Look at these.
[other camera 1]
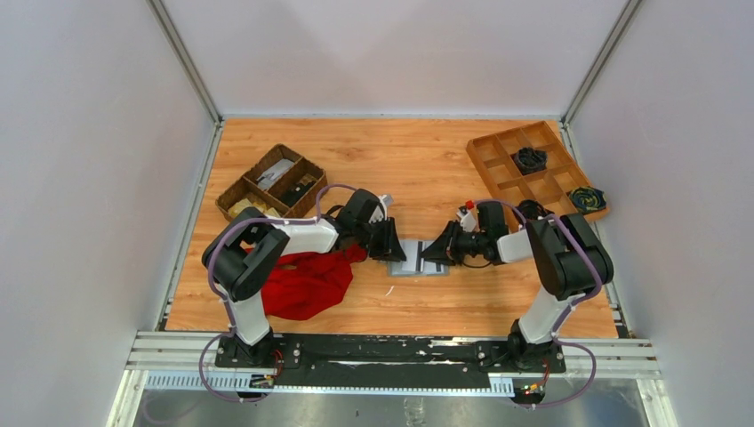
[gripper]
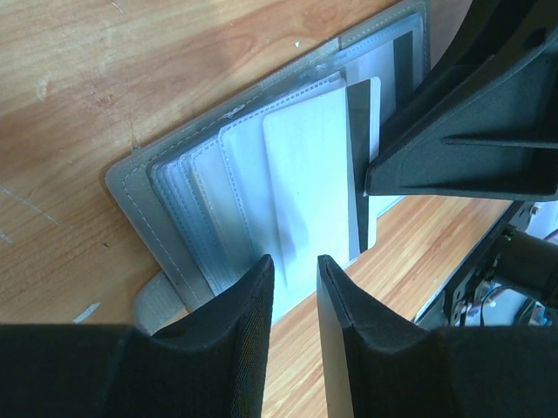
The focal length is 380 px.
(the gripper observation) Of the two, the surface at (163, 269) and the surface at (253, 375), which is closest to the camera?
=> surface at (253, 375)
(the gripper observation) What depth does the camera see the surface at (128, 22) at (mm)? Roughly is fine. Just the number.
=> 99
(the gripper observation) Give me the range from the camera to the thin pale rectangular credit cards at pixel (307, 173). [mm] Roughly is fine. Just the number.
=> 147
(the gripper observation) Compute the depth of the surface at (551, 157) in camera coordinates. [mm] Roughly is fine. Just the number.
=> 152
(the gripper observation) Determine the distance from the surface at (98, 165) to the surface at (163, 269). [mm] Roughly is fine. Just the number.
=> 42
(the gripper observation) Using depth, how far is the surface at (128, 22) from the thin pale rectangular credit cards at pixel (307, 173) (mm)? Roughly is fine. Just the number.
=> 78
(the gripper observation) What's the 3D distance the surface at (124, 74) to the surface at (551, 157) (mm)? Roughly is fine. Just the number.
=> 164
